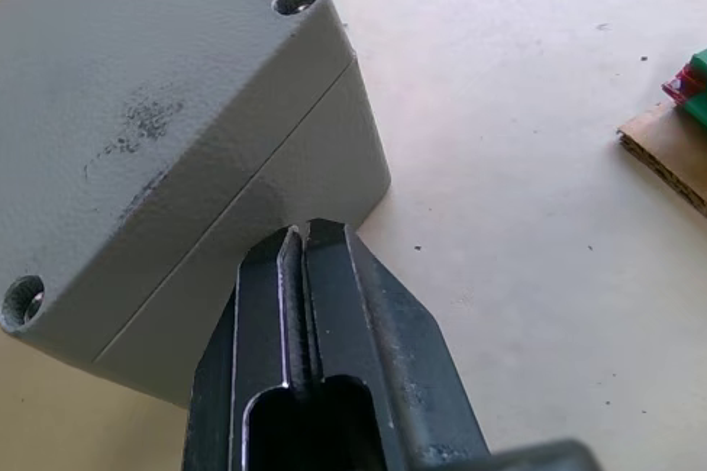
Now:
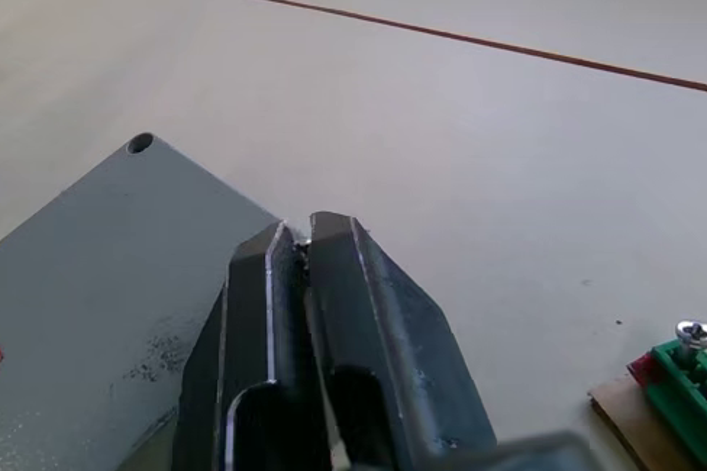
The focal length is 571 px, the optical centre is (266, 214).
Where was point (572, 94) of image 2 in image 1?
out of view
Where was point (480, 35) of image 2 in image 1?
out of view
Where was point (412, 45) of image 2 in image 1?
out of view
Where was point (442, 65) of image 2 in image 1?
out of view
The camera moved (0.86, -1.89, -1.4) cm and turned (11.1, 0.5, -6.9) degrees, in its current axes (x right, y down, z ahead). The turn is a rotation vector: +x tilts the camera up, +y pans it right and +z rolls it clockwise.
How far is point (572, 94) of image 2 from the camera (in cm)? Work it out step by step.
Same point in image 1: out of view, so can't triangulate
Estimated depth ≈ 19.5 cm
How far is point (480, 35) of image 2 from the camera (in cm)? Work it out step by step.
Same point in image 1: out of view, so can't triangulate
Estimated depth ≈ 22.9 cm
